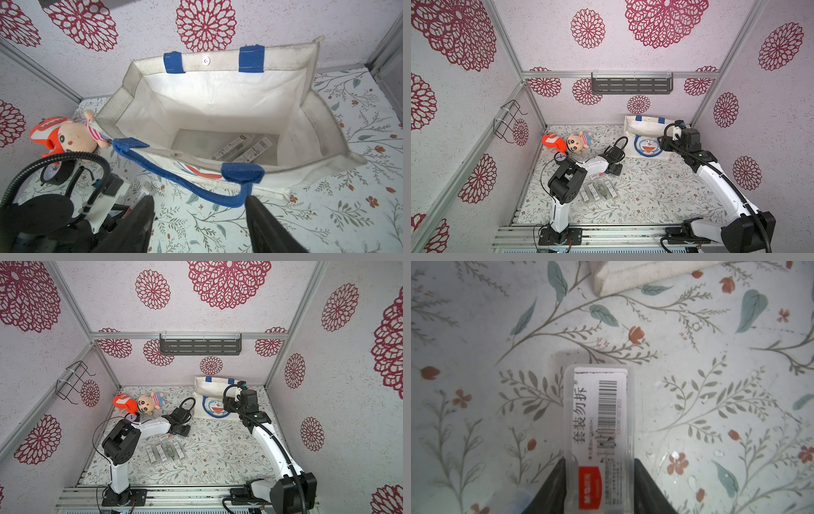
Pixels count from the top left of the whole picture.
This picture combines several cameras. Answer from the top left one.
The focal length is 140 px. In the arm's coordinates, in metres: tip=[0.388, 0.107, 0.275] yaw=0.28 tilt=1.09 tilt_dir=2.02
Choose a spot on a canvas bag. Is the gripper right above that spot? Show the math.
Canvas bag: at (217, 63)
Going straight down, the gripper lands at: (236, 221)
Offset right in the image ≈ 0.016 m, ignoring height (the point only appears left of the landing spot because of the viewpoint)
Offset up in the image ≈ 0.208 m
Image right, in the arm's axes = (cos(yaw), sin(yaw)) = (cos(0.28), sin(0.28)) = (0.961, 0.276)
Image up, in the arm's axes = (-sin(yaw), cos(yaw)) = (-0.276, 0.961)
Move = offset right × image right + offset up × image up = 0.016 × (0.961, 0.276) + 0.208 × (-0.276, 0.961) = (-0.042, 0.204) m
Target = tip + move = (0.388, 0.107) + (-0.042, 0.204) = (0.346, 0.311) m
Length of the move = √((-0.042)² + 0.204²) = 0.208 m
Lined up (within 0.02 m)? 0.208 ≥ 0.02, so no
